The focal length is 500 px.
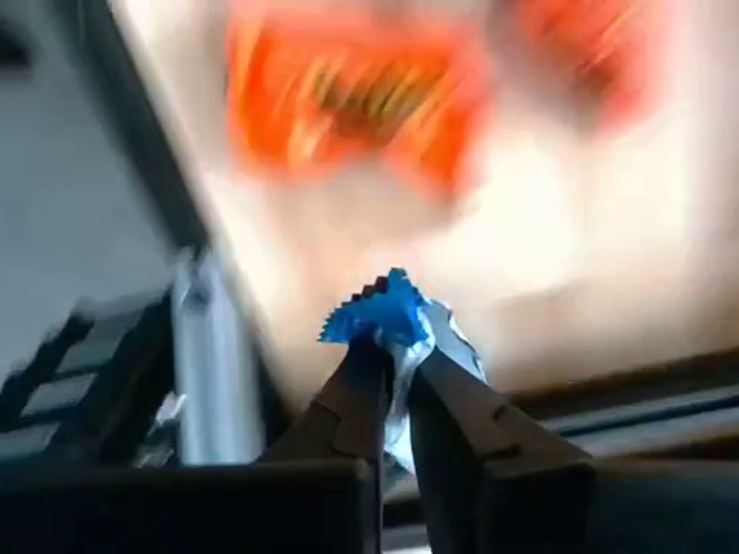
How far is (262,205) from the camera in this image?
0.19m

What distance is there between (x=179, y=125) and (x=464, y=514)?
16.0cm

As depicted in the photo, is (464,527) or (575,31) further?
(575,31)

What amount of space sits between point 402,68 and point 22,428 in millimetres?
291

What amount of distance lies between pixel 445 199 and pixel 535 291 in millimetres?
56

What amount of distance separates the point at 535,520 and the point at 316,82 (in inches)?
5.28

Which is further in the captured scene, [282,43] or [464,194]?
[464,194]

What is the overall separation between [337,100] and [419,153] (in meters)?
0.03

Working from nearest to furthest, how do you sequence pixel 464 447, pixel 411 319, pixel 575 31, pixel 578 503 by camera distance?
1. pixel 578 503
2. pixel 464 447
3. pixel 411 319
4. pixel 575 31

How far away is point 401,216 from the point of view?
0.19 metres

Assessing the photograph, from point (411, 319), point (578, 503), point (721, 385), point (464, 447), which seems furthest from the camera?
point (721, 385)

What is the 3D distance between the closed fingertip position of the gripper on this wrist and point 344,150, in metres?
0.08

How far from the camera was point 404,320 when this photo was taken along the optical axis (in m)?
0.10

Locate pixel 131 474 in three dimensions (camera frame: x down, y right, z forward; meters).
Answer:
(0.014, -0.017, 0.035)

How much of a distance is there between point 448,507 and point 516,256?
0.14 metres

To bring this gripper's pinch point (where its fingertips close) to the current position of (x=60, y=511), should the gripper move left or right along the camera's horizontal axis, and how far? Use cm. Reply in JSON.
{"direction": "left", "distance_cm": 3.0}

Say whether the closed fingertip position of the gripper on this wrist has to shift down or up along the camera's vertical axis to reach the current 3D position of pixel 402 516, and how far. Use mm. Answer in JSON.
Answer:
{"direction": "down", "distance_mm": 99}

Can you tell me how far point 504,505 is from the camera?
2.07 inches

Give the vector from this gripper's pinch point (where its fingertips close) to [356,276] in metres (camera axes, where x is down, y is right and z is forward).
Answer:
(-0.019, -0.013, 0.094)

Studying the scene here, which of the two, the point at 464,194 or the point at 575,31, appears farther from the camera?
the point at 464,194

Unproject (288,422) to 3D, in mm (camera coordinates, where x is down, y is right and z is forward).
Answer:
(70, -39, 239)

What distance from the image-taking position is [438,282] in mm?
205

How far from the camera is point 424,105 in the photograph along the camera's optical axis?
150 mm

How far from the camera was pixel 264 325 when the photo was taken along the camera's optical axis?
0.21 m

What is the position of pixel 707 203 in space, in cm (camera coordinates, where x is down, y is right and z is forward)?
(-2.7, 12.7, 19.0)

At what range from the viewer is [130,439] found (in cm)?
26.0

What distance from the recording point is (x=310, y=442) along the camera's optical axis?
0.208ft
